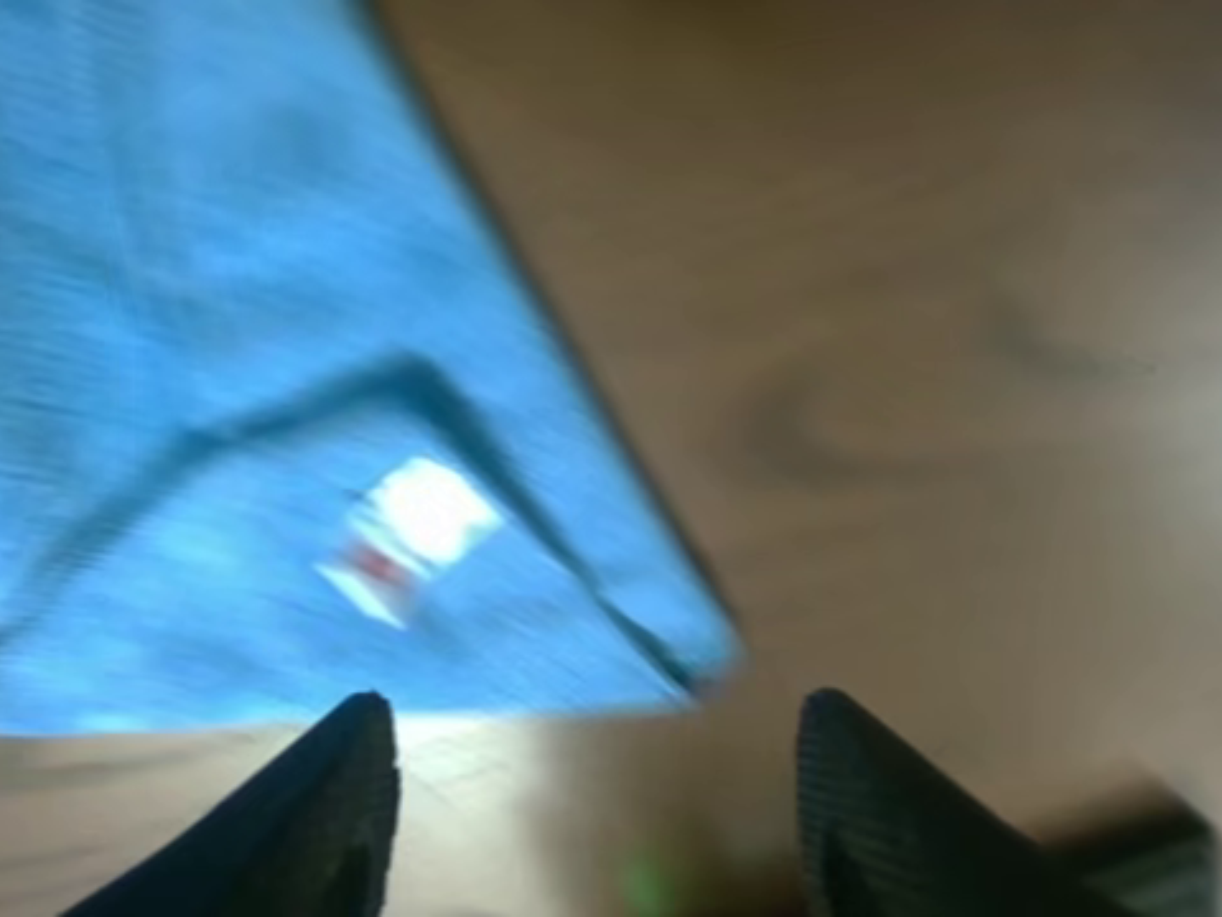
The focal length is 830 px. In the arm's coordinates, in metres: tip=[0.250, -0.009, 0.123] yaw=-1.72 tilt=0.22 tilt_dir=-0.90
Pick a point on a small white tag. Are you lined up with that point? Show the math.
Small white tag: pixel (421, 520)
Spot straight below the gripper: (512, 454)
Gap right in the image ≈ -0.026 m
Gap up in the image ≈ -0.018 m
Image right, in the arm's axes = (cos(yaw), sin(yaw)) = (cos(-1.72), sin(-1.72)) = (-0.149, -0.989)
Image up, in the arm's axes = (-sin(yaw), cos(yaw)) = (0.989, -0.149)
Move = gap right * image right + gap up * image up = -0.026 * (-0.149, -0.989) + (-0.018) * (0.989, -0.149) = (-0.014, 0.028) m
New position = tip + move = (0.250, -0.009) + (-0.014, 0.028) = (0.236, 0.019) m
Length of the move = sqrt((-0.014)^2 + 0.028^2) = 0.031 m
Lined up (within 0.02 m)? 0.031 >= 0.02, so no
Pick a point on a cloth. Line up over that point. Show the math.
Cloth: pixel (161, 314)
Spot straight below the gripper: (512, 454)
Gap right in the image ≈ -0.086 m
Gap up in the image ≈ 0.039 m
Image right, in the arm's axes = (cos(yaw), sin(yaw)) = (cos(-1.72), sin(-1.72)) = (-0.149, -0.989)
Image up, in the arm's axes = (-sin(yaw), cos(yaw)) = (0.989, -0.149)
Move = gap right * image right + gap up * image up = -0.086 * (-0.149, -0.989) + 0.039 * (0.989, -0.149) = (0.051, 0.079) m
New position = tip + move = (0.250, -0.009) + (0.051, 0.079) = (0.301, 0.070) m
Length of the move = sqrt(0.051^2 + 0.079^2) = 0.094 m
Lined up to begin with (within 0.02 m)? 0.094 >= 0.02, so no
